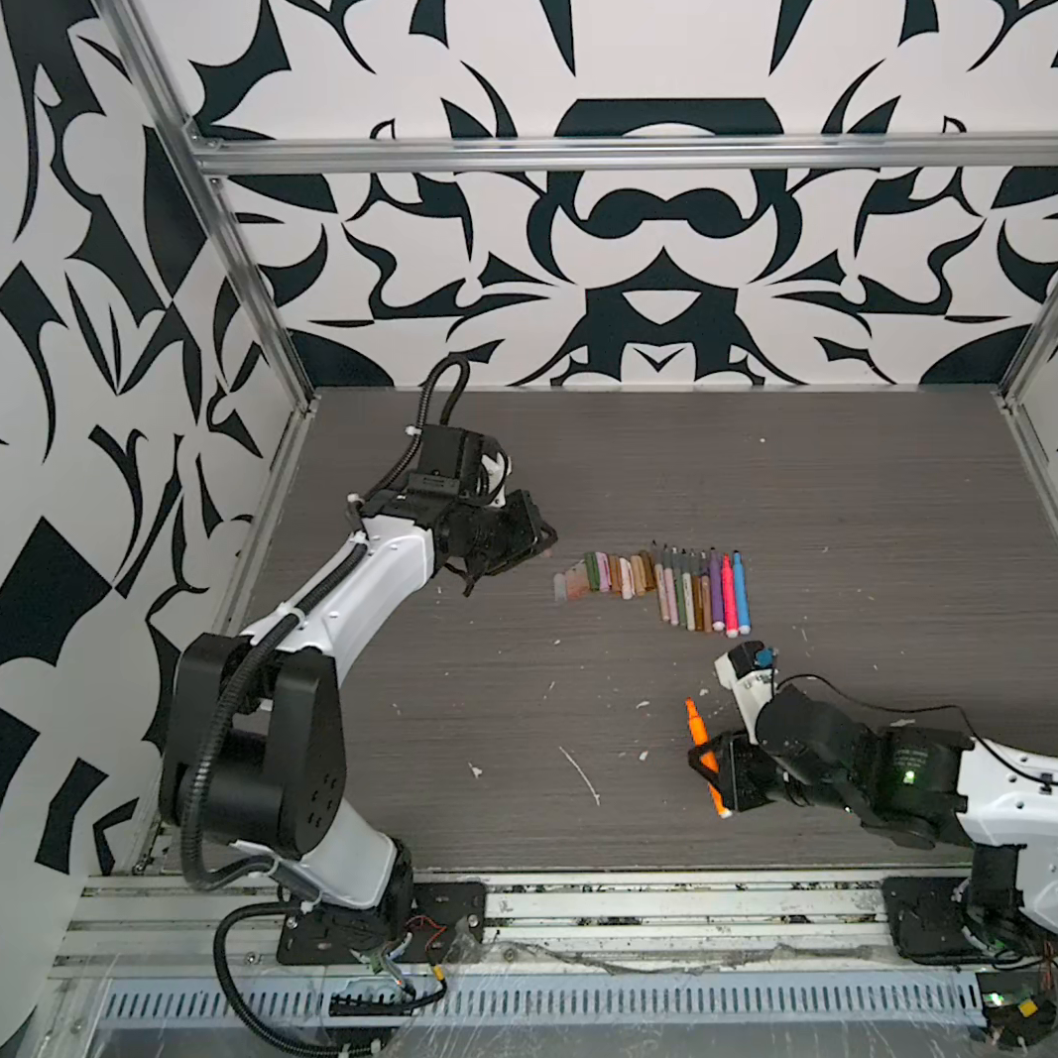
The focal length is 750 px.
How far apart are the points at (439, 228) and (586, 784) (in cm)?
75.0
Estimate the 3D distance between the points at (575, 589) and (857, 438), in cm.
52.6
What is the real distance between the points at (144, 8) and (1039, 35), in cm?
101.0
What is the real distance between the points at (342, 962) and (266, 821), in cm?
39.4
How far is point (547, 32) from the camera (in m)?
0.85
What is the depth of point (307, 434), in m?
1.22
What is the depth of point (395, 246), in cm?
107.4
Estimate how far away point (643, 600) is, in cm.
98.9
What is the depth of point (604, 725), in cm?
88.2
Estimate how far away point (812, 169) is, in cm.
99.8
